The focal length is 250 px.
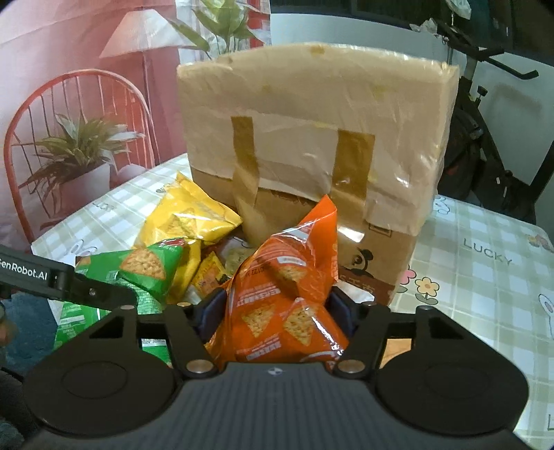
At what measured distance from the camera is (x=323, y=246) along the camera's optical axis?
140mm

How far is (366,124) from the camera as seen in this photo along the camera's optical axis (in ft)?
0.51

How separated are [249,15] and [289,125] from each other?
759mm

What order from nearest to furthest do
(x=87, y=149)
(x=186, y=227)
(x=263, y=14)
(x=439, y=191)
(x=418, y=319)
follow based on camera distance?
(x=418, y=319) → (x=186, y=227) → (x=87, y=149) → (x=263, y=14) → (x=439, y=191)

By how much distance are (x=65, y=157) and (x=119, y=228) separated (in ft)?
0.88

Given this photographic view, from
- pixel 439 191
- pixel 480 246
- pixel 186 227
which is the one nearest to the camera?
pixel 186 227

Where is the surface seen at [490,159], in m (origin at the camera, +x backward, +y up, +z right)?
(-0.820, 0.311, 0.959)

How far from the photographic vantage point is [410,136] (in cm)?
14.2

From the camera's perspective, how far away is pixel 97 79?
40.6 centimetres

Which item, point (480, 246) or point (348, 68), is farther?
point (480, 246)

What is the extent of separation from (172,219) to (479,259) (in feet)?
1.28

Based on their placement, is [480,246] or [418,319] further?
[480,246]

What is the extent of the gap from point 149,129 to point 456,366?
70.8cm

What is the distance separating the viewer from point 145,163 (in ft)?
1.99

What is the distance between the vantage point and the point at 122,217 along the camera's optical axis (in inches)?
15.85

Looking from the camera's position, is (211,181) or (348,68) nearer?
(348,68)

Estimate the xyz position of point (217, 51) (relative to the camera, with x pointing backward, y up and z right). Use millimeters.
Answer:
(-622, 525, -172)

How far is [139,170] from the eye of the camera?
0.59 meters

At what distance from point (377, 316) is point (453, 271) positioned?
257mm

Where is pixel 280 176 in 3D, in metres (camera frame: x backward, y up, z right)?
(-0.228, 0.047, 0.005)

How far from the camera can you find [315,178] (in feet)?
0.67

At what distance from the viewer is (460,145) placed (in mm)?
966

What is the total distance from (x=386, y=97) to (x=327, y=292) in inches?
4.91
